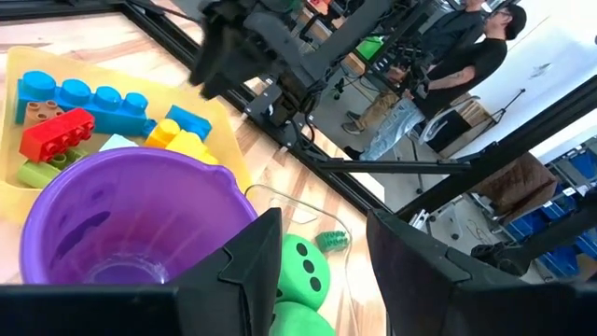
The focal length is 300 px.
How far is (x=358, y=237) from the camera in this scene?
626 mm

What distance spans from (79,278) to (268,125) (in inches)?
17.04

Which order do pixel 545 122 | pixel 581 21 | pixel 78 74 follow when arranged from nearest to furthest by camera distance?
pixel 78 74 → pixel 545 122 → pixel 581 21

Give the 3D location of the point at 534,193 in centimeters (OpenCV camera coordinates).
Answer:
(222.6, 21.3, 283.8)

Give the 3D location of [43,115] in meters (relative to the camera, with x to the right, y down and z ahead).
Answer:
(-0.268, -0.058, 0.311)

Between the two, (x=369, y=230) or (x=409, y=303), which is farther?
(x=369, y=230)

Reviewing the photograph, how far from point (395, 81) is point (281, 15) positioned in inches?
73.16

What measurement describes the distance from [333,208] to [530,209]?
315.7 centimetres

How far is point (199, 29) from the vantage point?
0.737 m

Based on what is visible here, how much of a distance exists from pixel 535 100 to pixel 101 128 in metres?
5.215

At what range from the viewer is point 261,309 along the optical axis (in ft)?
0.240

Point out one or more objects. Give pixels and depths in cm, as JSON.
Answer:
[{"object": "person", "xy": [469, 50], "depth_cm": 220.0}, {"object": "purple cup", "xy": [131, 224], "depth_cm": 28.9}]

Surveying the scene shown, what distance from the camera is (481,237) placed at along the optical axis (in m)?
3.611

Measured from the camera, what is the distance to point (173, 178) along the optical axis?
0.904 ft

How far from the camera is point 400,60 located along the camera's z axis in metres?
2.048

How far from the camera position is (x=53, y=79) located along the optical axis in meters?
0.328

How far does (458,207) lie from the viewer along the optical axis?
3700mm
